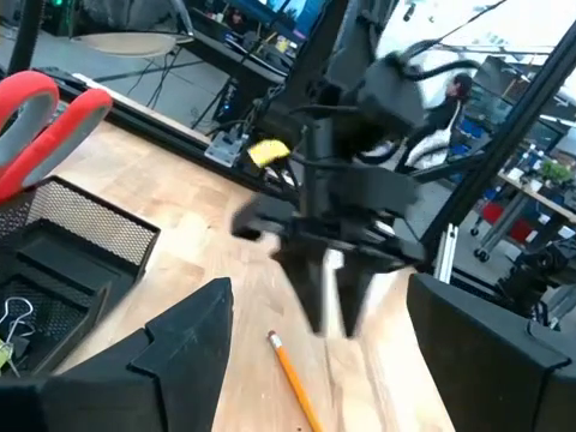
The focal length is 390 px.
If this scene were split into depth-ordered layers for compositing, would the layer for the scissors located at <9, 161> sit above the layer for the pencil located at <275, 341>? yes
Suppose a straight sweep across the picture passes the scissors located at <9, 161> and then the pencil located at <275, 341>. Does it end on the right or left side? right
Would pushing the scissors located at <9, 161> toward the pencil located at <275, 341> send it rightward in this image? yes
